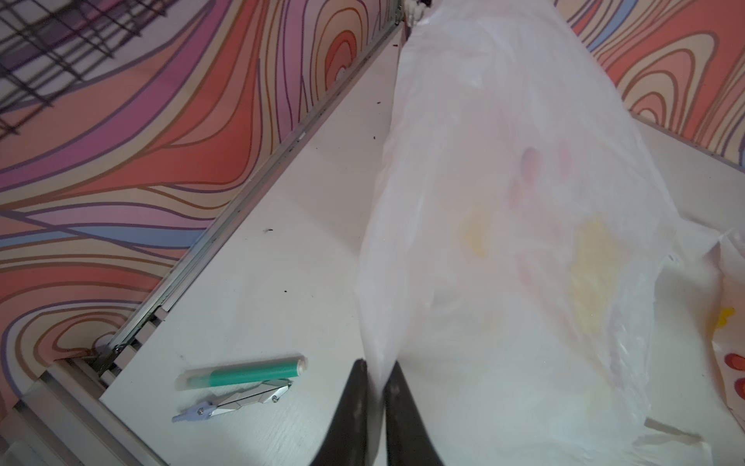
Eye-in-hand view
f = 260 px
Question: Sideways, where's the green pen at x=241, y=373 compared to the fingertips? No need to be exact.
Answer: Close to 0.14 meters to the left.

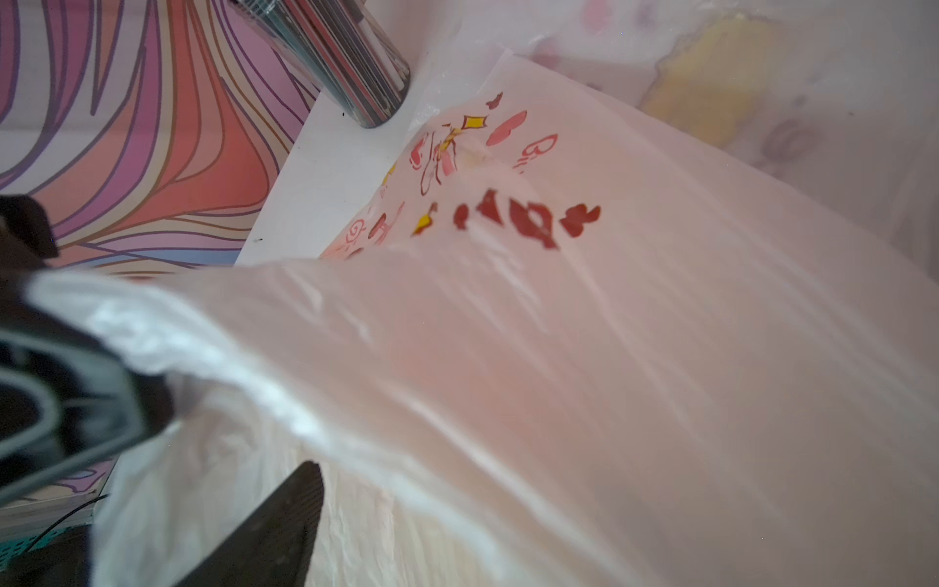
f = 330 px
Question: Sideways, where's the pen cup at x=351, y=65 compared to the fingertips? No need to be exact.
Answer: Close to 0.10 meters to the left.

